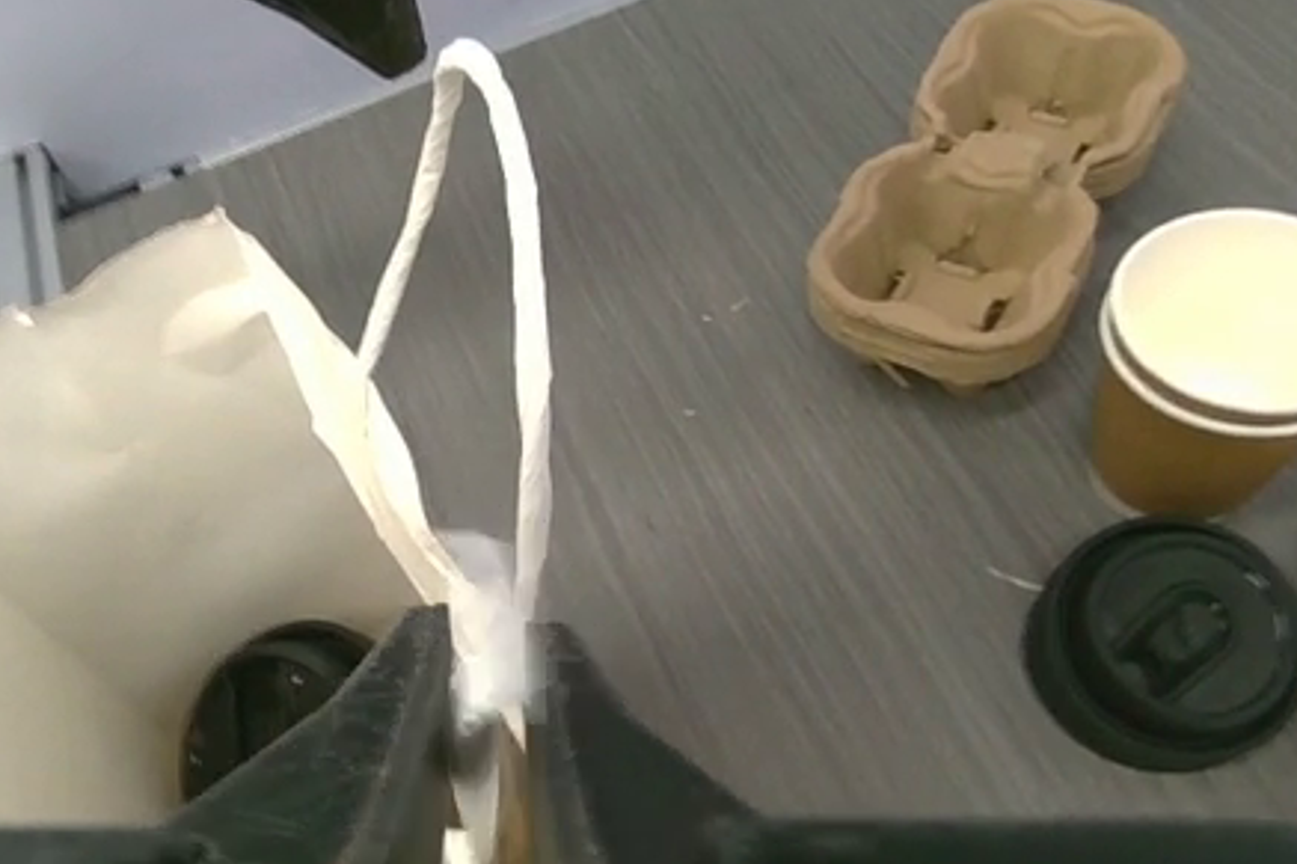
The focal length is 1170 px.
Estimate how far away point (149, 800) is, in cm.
34.9
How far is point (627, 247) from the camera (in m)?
0.60
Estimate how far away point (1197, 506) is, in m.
0.45
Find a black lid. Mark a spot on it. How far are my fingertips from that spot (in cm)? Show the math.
Where the fingertips would meet: pixel (481, 650), depth ≈ 14.9 cm
Black lid: pixel (1167, 630), depth ≈ 40.4 cm
Ahead = object depth - fingertip depth = 40.4 - 14.9 = 25.5 cm
Right of the fingertips ≈ 23.6 cm
Down from the fingertips ≈ 2.5 cm
Total distance = √(ahead² + right² + down²) = √(25.5² + 23.6² + 2.5²) = 34.8 cm
